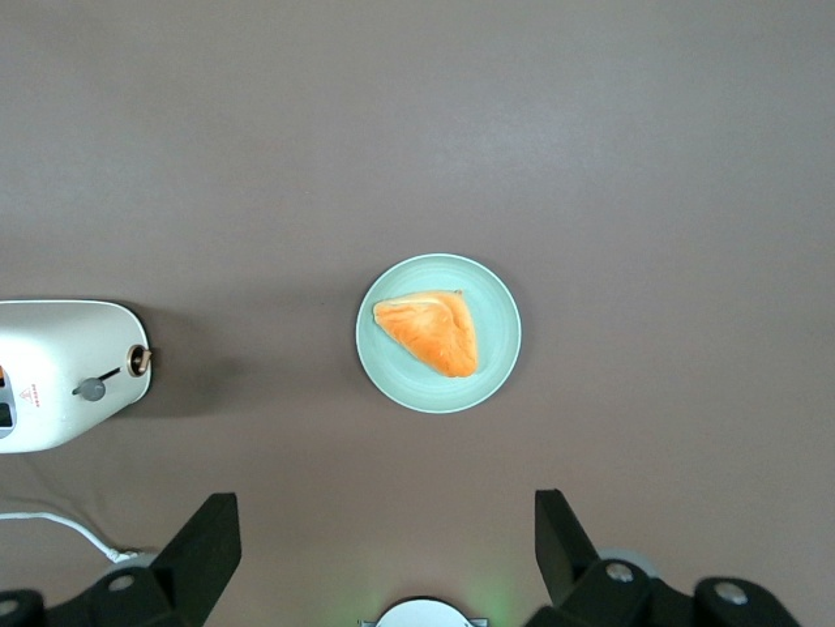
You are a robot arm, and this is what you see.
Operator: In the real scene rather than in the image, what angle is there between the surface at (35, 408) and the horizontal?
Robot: 1°
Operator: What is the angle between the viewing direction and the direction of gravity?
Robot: 12°
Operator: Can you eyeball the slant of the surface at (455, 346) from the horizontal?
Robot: 22°
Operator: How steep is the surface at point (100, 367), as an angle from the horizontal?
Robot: 89°
